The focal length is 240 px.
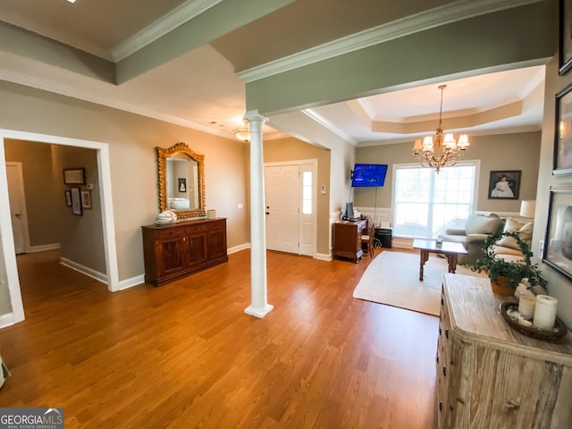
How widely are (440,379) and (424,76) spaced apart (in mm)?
2100

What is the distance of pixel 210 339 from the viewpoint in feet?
7.95

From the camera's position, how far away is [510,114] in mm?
4086

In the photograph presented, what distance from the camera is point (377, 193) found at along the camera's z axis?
629cm

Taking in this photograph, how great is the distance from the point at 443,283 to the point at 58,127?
441cm

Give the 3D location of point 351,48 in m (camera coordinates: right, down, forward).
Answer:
(0.53, -1.35, 1.94)

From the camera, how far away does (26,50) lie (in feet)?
7.04

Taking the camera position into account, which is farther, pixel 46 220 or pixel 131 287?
pixel 46 220

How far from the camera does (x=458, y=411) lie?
114cm

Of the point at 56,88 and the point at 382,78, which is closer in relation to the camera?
the point at 382,78

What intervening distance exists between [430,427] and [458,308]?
33.6 inches

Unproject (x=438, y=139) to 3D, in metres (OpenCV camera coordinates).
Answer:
(2.51, -1.23, 3.94)

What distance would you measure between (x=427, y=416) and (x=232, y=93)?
3.61 meters

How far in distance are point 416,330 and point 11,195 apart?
27.6 feet

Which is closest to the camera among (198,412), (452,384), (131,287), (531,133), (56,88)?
(452,384)

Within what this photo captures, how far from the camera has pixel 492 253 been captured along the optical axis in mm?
1531

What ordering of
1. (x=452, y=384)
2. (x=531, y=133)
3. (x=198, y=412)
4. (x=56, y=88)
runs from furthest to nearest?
(x=531, y=133) > (x=56, y=88) > (x=198, y=412) > (x=452, y=384)

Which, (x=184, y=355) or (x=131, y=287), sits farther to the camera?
(x=131, y=287)

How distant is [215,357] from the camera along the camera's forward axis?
2158 millimetres

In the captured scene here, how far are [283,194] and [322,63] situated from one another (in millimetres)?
3594

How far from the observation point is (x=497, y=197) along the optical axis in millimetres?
5133

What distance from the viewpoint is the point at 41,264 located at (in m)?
4.73

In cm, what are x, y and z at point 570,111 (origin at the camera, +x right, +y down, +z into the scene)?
(141, -51, 118)
